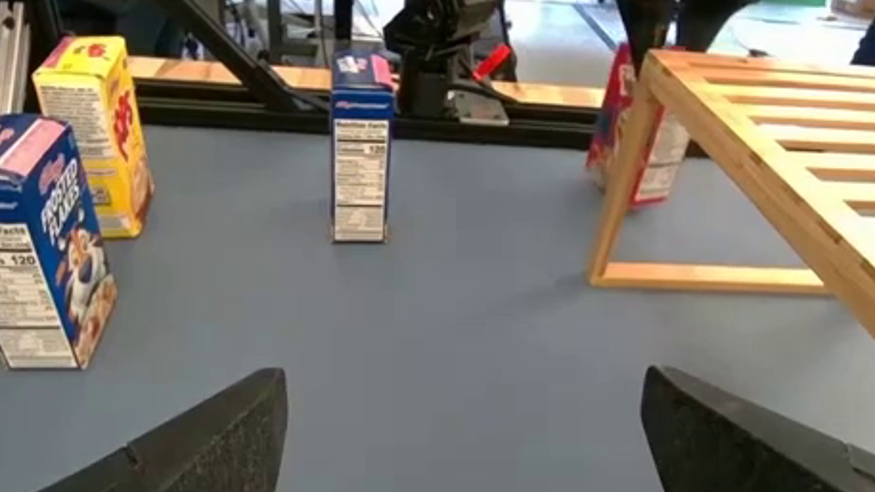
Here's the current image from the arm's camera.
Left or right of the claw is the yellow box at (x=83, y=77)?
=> left
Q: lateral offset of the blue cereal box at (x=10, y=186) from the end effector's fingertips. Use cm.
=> 19.8 to the left
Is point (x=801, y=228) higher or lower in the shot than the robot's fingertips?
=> higher
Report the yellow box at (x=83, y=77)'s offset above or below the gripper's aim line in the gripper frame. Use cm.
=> 4.6 up
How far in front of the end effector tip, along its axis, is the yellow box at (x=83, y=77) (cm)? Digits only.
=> 30.8
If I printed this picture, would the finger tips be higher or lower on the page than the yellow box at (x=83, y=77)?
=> lower
